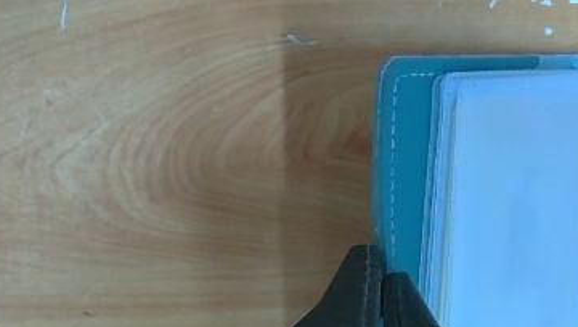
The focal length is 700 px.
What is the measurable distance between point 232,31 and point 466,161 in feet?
0.22

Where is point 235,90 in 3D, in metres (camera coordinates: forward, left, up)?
(0.178, 0.013, 0.018)

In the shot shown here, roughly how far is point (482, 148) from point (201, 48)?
0.07m

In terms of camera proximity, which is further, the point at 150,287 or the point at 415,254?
the point at 150,287

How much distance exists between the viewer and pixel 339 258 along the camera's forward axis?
0.19 meters

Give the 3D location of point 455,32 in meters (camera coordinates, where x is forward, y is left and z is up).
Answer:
(0.182, -0.044, 0.035)

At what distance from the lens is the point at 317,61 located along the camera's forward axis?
7.05 inches

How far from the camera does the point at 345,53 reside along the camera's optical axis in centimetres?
17.9

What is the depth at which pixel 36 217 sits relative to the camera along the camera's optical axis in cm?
17.8

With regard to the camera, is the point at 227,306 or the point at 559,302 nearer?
the point at 559,302

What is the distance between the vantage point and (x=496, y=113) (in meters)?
0.15

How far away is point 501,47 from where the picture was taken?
184 mm

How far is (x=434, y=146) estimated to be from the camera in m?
0.15

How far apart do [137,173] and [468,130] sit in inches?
3.25

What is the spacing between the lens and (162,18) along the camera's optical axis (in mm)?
173

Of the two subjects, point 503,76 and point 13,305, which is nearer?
point 503,76

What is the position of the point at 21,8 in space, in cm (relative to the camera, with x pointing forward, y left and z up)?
(17.0, 6.0, 3.5)

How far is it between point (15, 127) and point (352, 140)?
81 millimetres

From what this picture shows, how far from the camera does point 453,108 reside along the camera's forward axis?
0.478 ft

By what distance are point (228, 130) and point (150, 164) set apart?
21 millimetres

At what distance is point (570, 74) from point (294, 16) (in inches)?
2.73
